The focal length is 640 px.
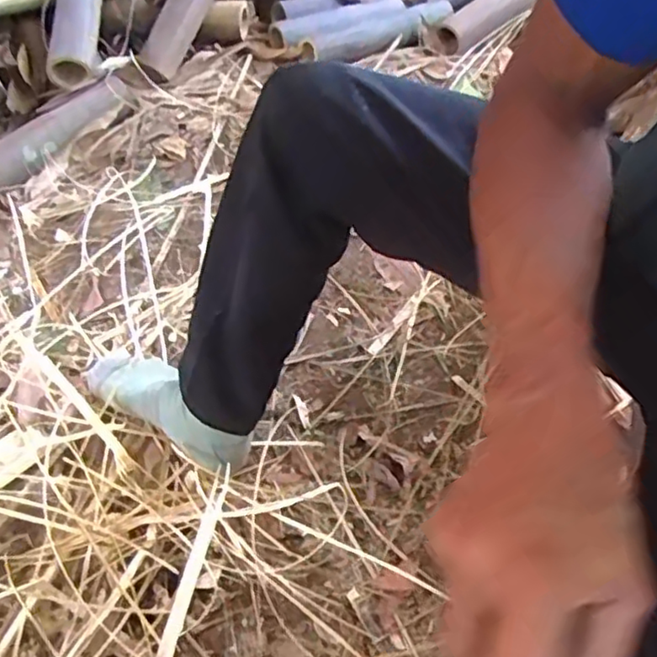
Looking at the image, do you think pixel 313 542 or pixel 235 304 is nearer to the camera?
pixel 235 304

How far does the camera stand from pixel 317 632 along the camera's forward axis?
0.719m

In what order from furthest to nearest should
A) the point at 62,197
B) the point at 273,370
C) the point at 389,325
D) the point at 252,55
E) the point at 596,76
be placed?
1. the point at 252,55
2. the point at 62,197
3. the point at 389,325
4. the point at 273,370
5. the point at 596,76

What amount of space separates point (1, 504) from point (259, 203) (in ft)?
1.519

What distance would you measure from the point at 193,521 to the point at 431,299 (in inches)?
18.77

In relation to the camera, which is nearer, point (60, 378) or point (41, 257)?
point (60, 378)

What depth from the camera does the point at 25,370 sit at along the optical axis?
848mm

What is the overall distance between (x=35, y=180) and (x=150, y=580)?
0.724 metres

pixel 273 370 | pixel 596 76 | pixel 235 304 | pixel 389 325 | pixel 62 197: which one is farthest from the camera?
pixel 62 197

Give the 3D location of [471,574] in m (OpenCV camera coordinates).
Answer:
(0.058, 0.101, 0.272)

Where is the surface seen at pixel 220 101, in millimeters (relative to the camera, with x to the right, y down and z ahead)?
(-214, -449, 1250)

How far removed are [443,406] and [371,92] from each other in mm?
498

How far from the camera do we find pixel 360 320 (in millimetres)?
972

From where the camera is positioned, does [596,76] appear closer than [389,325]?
Yes

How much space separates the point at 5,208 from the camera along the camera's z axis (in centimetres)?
106.1

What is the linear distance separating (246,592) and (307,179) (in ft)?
1.554

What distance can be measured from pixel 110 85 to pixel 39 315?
0.511 m

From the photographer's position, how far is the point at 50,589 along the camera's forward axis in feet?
2.244

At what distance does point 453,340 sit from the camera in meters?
0.954

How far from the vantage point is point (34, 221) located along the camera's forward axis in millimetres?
1054

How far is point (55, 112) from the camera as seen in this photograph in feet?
3.664

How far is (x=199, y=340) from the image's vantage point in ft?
2.358

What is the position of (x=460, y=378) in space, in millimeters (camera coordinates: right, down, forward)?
(184, 70, 922)
